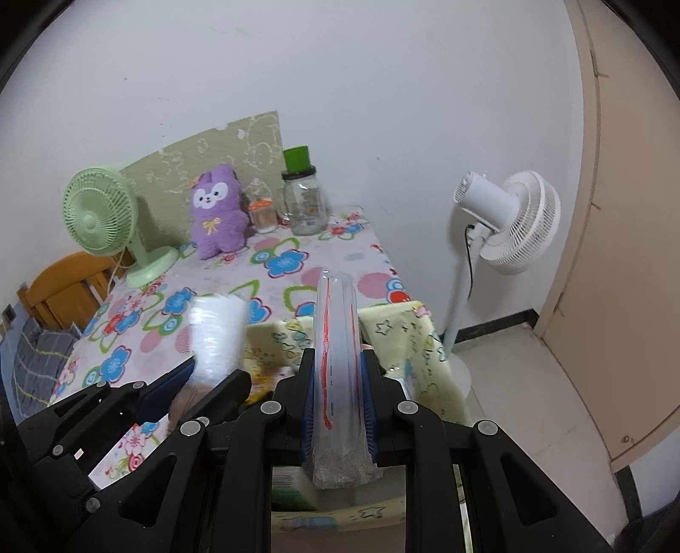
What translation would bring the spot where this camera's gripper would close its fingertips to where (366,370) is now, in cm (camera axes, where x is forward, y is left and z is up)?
(-2.7, -1.1, 0.5)

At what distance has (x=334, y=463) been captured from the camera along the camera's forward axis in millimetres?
87

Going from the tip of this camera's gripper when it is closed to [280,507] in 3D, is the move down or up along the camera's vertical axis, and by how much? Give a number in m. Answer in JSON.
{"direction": "down", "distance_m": 0.123}

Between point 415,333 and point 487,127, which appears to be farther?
point 487,127

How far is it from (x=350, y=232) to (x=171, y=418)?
49.0 cm

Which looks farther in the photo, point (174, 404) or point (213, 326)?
point (213, 326)

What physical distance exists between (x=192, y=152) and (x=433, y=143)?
2.074 feet

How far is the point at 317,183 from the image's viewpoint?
0.506 meters

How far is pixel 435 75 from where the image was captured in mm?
469

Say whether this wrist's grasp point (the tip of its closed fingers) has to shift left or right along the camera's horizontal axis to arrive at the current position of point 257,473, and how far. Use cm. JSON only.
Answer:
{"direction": "left", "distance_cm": 2.1}

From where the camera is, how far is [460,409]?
0.429ft

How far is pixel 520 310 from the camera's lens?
1066 millimetres

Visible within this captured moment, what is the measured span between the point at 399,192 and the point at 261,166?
1.225 feet

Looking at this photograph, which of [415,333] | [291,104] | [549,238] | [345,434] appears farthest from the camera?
[291,104]

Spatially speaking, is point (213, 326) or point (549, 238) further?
point (549, 238)

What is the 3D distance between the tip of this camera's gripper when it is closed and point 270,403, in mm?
55

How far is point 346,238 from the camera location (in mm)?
521

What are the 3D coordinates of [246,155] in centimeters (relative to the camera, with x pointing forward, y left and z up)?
(55.8, 22.8, 33.8)

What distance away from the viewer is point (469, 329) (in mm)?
1112

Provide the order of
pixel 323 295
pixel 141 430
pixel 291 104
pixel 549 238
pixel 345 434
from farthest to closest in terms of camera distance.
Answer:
pixel 291 104
pixel 549 238
pixel 141 430
pixel 323 295
pixel 345 434

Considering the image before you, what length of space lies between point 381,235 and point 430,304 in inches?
14.20

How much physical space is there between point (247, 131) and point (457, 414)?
2.200 ft

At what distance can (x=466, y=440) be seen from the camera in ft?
0.218

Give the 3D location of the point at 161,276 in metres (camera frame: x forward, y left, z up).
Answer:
(0.530, 0.427, 0.036)

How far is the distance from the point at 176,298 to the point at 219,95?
0.486 m

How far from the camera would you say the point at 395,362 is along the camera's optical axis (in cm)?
23.8

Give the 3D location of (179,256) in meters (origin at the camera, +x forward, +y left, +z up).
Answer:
(0.602, 0.421, 0.094)
